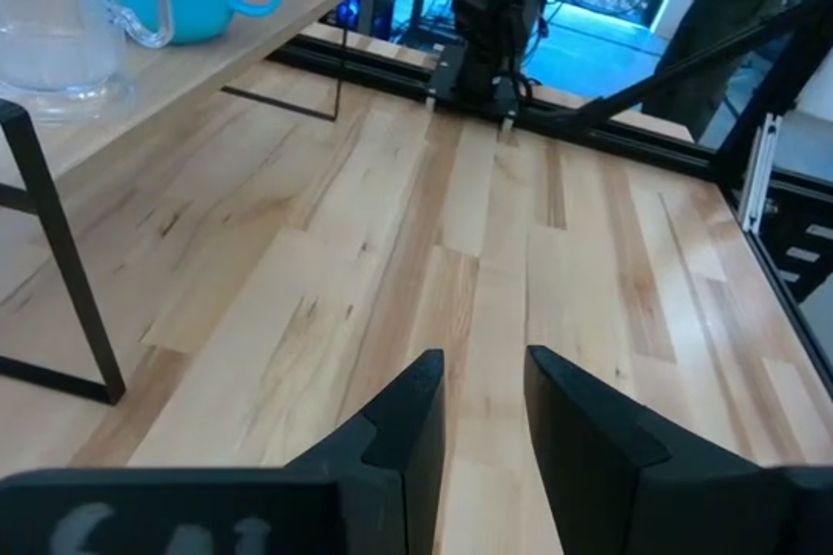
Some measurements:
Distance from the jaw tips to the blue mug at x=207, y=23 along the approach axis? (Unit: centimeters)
24.5
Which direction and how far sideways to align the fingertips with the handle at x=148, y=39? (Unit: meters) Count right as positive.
-0.139
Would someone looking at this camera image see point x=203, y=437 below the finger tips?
Yes
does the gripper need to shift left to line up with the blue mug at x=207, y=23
Yes
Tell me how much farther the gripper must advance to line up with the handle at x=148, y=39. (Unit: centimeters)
14.7
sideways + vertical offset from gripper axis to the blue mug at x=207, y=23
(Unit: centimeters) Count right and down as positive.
-15.3, -10.1
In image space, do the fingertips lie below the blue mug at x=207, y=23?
Yes
